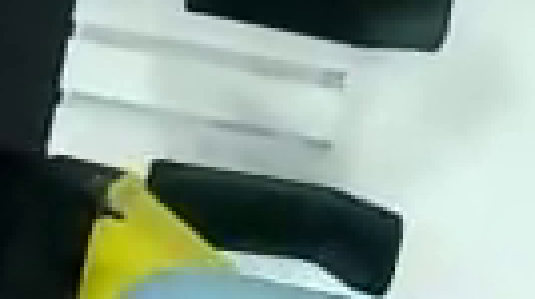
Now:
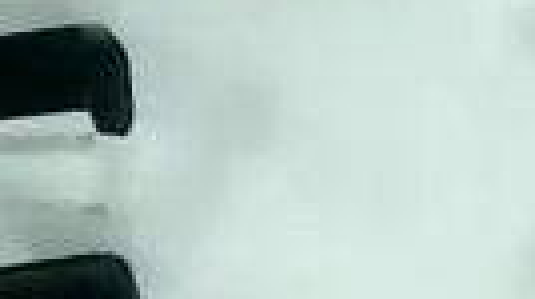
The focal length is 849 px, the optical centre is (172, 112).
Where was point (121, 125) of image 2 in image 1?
[433, 43]
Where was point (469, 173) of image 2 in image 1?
out of view
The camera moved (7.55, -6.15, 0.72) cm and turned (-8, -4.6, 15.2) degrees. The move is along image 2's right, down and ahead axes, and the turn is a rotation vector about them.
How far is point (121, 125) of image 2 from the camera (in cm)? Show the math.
Match in image 1: (433, 43)
Lens distortion: too large to triangulate
Depth by eye ≈ 17.2 cm
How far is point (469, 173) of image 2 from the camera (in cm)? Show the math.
Match in image 1: out of view, so can't triangulate
Depth by eye ≈ 19.3 cm
